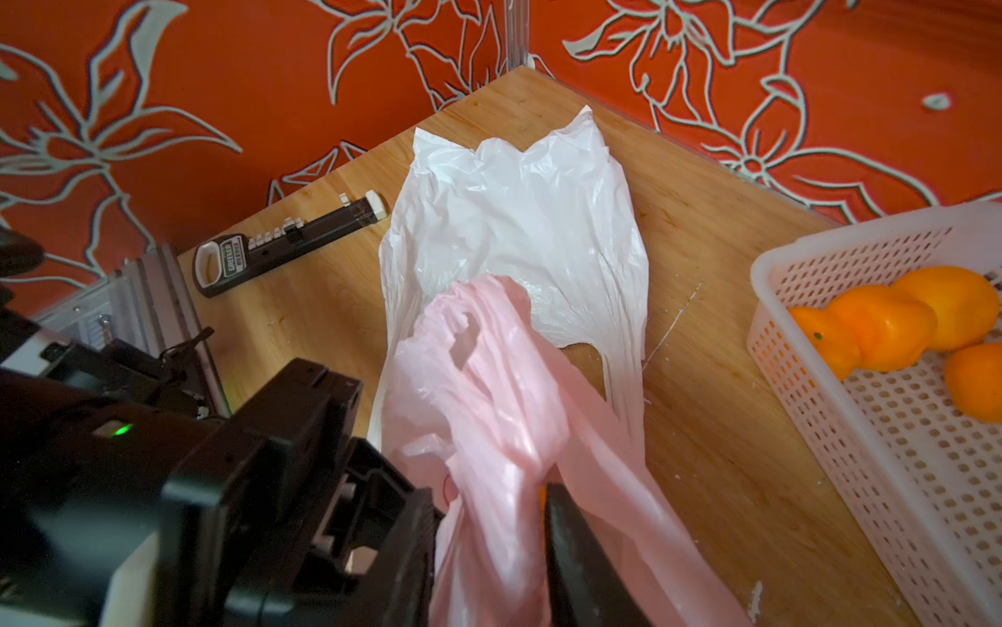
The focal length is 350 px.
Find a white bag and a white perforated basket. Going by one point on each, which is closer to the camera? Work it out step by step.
White bag: pixel (526, 216), depth: about 48.2 cm
White perforated basket: pixel (895, 460), depth: about 22.5 cm
Comparison: 22.5 < 48.2
Closer: white perforated basket
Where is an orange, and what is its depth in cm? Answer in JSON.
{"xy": [892, 323], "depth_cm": 30.8}
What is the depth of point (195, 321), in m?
0.469
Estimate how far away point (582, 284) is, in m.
0.408
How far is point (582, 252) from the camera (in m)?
0.416
